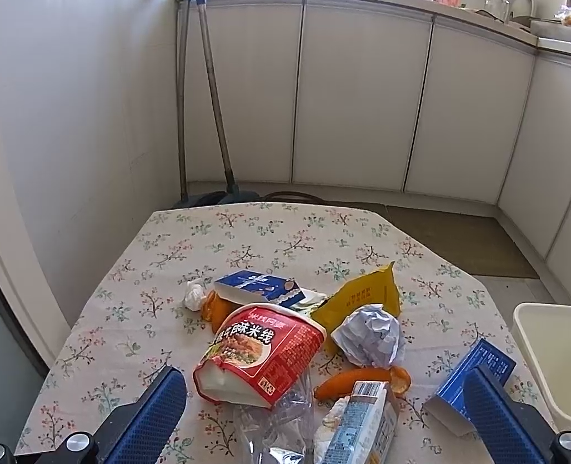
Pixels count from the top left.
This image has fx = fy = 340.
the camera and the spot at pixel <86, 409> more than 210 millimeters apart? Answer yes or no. Yes.
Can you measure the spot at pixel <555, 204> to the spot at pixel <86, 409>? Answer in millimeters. 1215 millimeters.
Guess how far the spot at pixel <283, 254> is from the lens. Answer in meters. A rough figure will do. 0.54 meters.
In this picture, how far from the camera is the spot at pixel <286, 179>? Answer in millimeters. 1231 millimeters.
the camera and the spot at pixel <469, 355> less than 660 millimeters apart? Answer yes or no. Yes.
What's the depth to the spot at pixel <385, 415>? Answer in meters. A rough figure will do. 0.27 meters.
